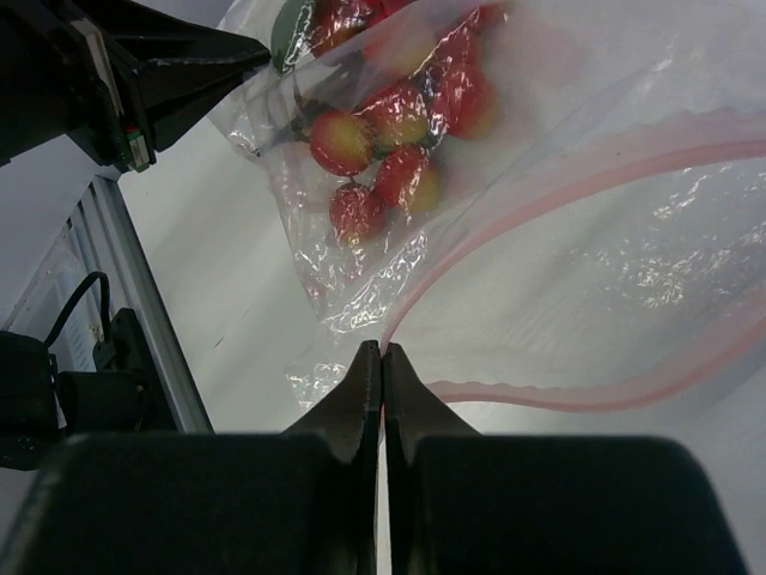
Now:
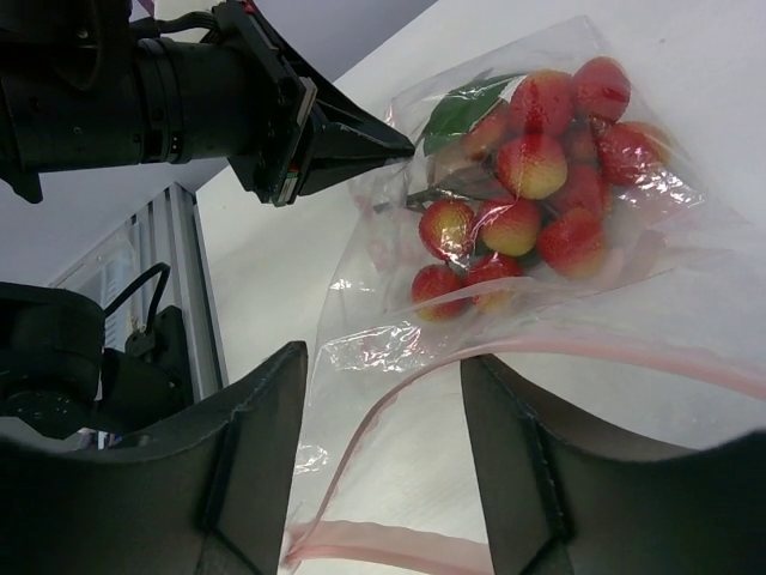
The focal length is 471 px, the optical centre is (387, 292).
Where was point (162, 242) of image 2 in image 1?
[100, 243]
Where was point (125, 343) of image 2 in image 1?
[92, 354]
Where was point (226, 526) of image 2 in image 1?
on the gripper
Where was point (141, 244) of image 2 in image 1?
[82, 250]
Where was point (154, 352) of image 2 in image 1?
[118, 358]
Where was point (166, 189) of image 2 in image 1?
[91, 185]
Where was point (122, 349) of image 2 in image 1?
[90, 361]
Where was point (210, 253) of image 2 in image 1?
[145, 244]
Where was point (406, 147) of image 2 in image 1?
moved
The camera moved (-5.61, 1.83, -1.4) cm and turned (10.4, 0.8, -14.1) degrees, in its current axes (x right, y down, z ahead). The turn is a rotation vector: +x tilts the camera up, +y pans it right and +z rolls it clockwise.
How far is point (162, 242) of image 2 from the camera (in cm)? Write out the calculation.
Same point in image 1: (100, 243)
Lens distortion: small
Without the rotation = (100, 243) rotated by (-10.4, -0.8, 14.1) degrees = (106, 259)
Shift in x = 106 - 162 = -56 px
Pixels from centre = 106 - 387 = -281 px
Depth = (focal length * move right - pixels from centre * move ahead) / shift = (471 * (-5.61) - (-281) * (-1.4)) / (-56) = (-2642.31 - 393.4) / (-56) = -3035.71 / (-56) = 54.2 cm
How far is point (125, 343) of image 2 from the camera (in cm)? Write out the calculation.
Same point in image 1: (92, 354)
Lens distortion: small
Without the rotation = (92, 354) rotated by (-10.4, -0.8, 14.1) degrees = (58, 365)
Shift in x = 58 - 125 = -67 px
Pixels from centre = 58 - 387 = -329 px
Depth = (focal length * move right - pixels from centre * move ahead) / shift = (471 * (-5.61) - (-329) * (-1.4)) / (-67) = (-2642.31 - 460.6) / (-67) = -3102.91 / (-67) = 46.3 cm
